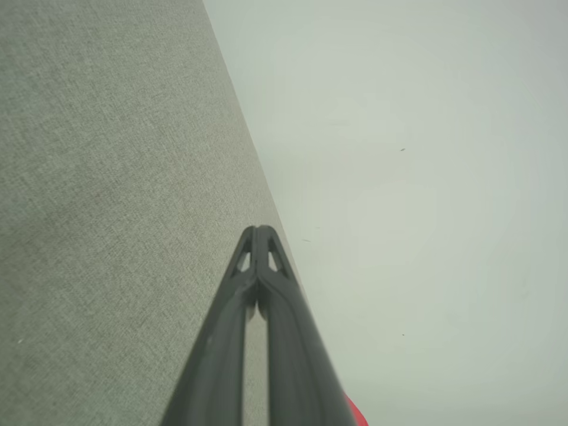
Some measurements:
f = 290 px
How far away does pixel (469,359) sit from the point where this was shot?
[A] 43.6 centimeters
[B] 88.9 centimeters
[B]
Going by depth from the camera, is pixel (3,290) the nearer one relative to pixel (320,107)?
[A] No
[B] Yes
[B]
Need to know if pixel (211,220) is further from the camera than pixel (377,339).
[A] No
[B] Yes
[A]
Going by depth from the camera, is pixel (90,344) the nearer one relative to pixel (471,241)?
[A] No
[B] Yes
[B]
If you measured straight from pixel (469,359) to pixel (211,220) with a ruler, what would you get?
[A] 98.2 centimeters
[B] 49.2 centimeters
[A]
